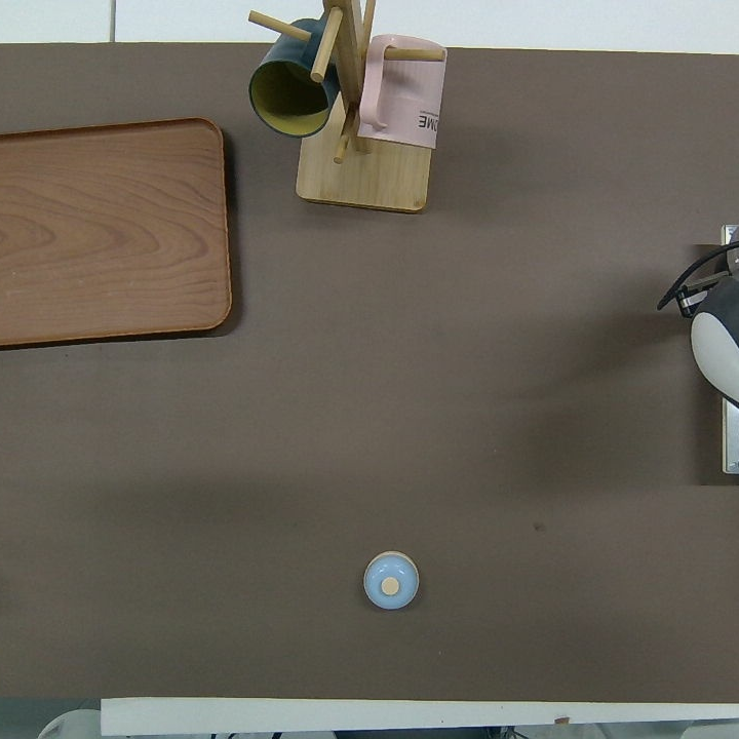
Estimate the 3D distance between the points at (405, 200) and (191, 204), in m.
0.263
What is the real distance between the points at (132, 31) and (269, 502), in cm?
61.4
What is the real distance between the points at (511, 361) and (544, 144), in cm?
27.8
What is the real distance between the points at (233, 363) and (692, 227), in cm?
58.9
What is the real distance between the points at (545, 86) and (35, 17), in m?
0.651
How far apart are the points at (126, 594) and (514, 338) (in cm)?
54.9
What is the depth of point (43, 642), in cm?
81.4
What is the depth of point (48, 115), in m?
0.877
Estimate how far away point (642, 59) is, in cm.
88.5
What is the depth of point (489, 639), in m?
0.820
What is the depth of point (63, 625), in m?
0.815
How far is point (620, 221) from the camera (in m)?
0.875
